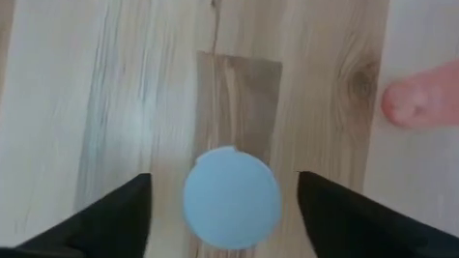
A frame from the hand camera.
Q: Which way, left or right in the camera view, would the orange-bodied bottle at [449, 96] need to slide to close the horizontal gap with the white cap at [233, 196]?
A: Left.
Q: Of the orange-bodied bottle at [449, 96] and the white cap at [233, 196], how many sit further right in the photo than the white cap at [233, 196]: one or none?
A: One.
